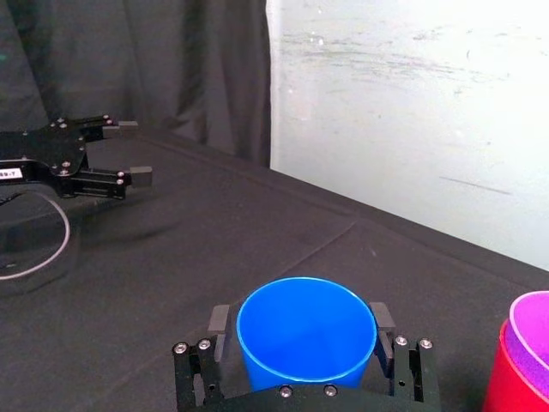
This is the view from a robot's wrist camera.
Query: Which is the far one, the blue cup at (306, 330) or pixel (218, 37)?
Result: pixel (218, 37)
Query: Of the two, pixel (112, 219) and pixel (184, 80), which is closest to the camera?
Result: pixel (112, 219)
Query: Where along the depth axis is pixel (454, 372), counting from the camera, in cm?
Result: 22.4
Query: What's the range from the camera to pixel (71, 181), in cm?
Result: 27.6
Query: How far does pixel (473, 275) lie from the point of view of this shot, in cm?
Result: 31.3
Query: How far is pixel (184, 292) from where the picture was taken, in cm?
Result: 29.2
